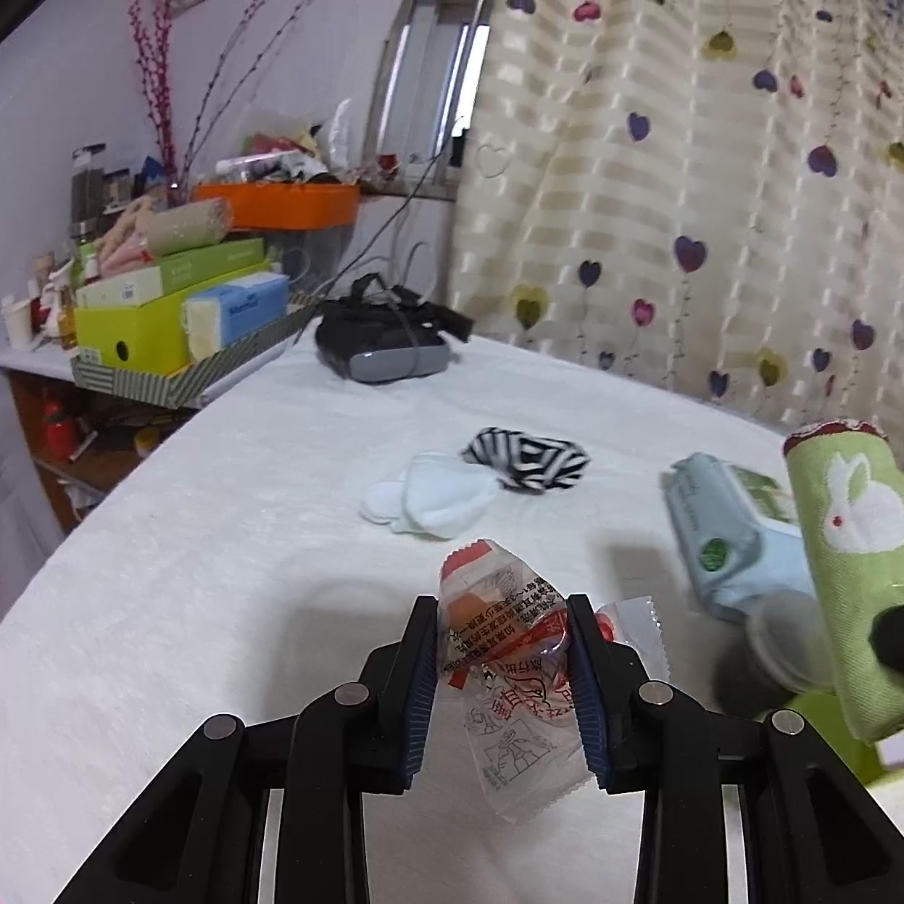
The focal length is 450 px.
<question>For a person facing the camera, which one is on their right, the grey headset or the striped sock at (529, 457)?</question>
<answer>the grey headset</answer>
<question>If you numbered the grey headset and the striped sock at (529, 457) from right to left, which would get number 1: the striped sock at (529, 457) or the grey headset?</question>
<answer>the striped sock</answer>
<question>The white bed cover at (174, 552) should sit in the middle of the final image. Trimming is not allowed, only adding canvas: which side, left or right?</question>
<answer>left</answer>
